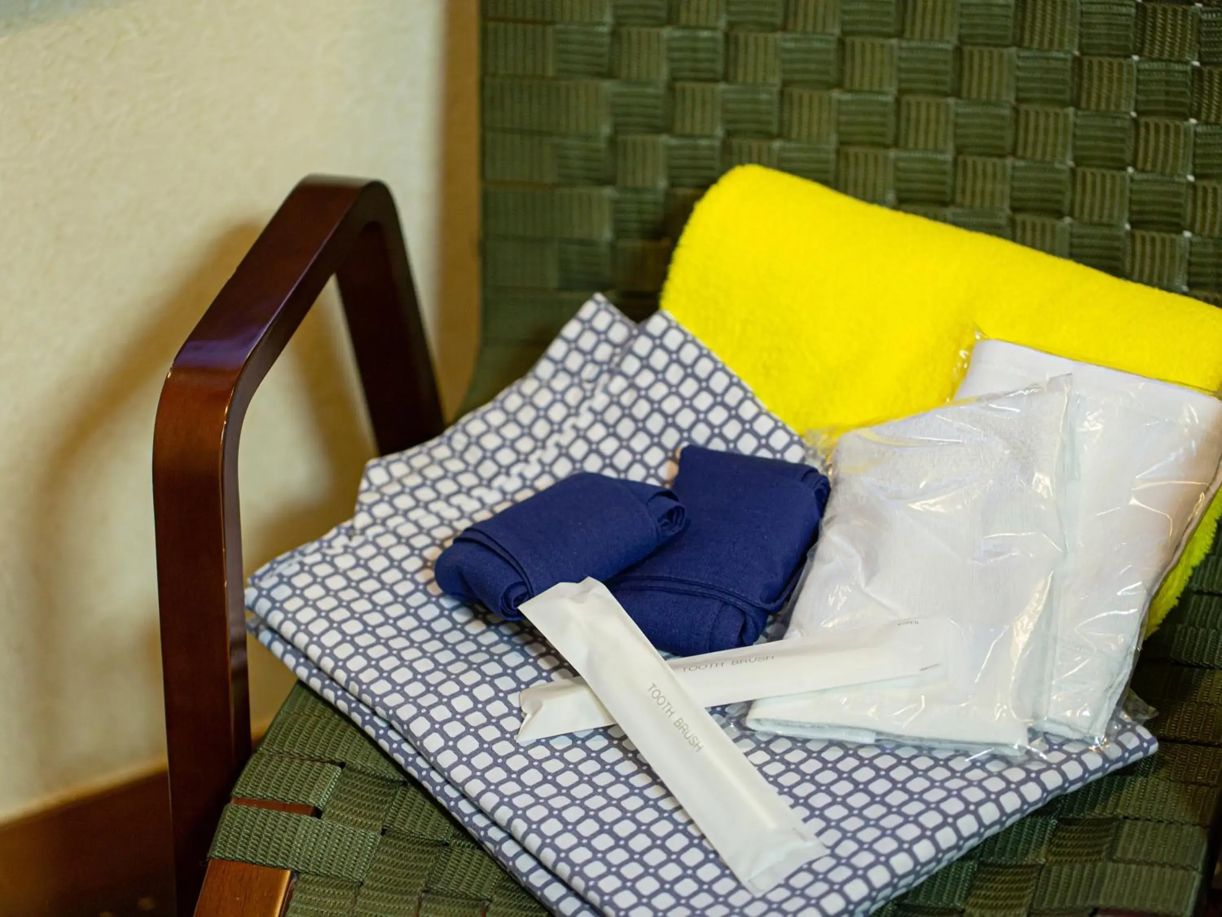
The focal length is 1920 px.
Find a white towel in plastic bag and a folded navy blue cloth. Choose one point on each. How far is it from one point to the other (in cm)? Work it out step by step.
White towel in plastic bag: at (935, 563), depth ≈ 83.9 cm
Folded navy blue cloth: at (557, 541), depth ≈ 86.5 cm
Offset in the image plane ≈ 16.6 cm
Depth offset = 86.5 - 83.9 = 2.6 cm
Total distance = √(offset in the image plane² + depth offset²) = √(16.6² + 2.6²) = 16.8 cm
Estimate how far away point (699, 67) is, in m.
1.016
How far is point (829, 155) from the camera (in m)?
1.012
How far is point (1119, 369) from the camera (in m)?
0.881
